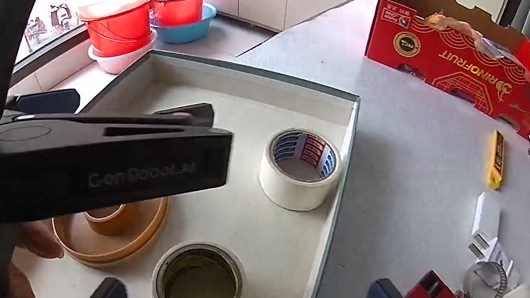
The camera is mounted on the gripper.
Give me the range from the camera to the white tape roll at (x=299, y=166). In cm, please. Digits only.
23.2
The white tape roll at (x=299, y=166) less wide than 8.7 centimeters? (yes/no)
yes
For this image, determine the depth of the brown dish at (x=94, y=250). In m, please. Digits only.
0.179
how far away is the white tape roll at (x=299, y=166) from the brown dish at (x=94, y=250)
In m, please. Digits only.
0.158
